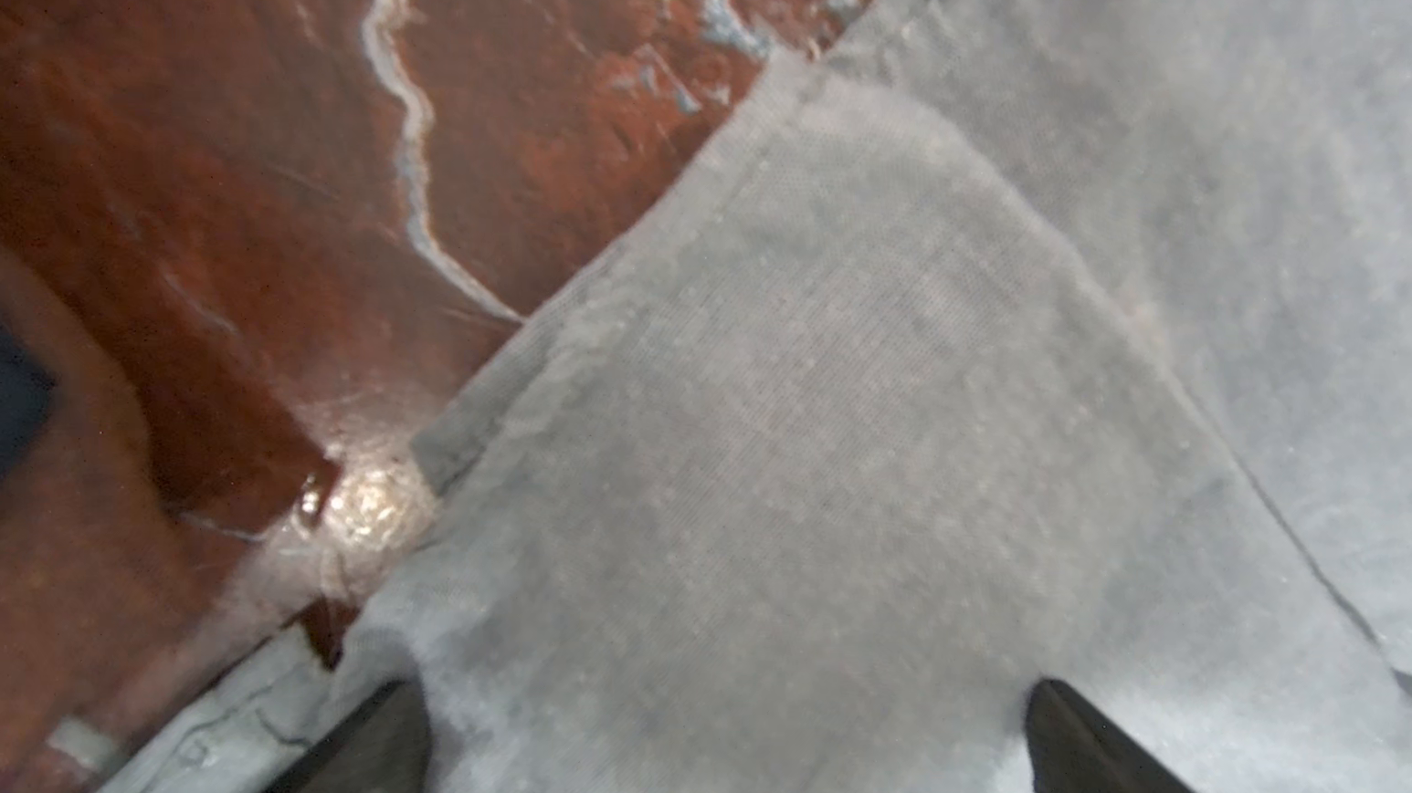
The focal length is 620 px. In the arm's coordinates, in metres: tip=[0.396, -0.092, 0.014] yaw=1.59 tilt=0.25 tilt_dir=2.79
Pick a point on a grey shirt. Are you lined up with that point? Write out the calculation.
Grey shirt: pixel (893, 391)
Where the gripper would land: (717, 713)
Offset right in the image ≈ 0.026 m
Offset up in the image ≈ 0.048 m
Image right, in the arm's axes = (cos(yaw), sin(yaw)) = (cos(1.59), sin(1.59)) = (-0.019, 1.000)
Image up, in the arm's axes = (-sin(yaw), cos(yaw)) = (-1.000, -0.019)
Move = offset right · image right + offset up · image up = 0.026 · (-0.019, 1.000) + 0.048 · (-1.000, -0.019) = (-0.048, 0.025) m
Target = tip + move = (0.396, -0.092) + (-0.048, 0.025) = (0.348, -0.067) m
Length of the move = √((-0.048)² + 0.025²) = 0.054 m
Lined up (within 0.02 m)? 0.054 ≥ 0.02, so no
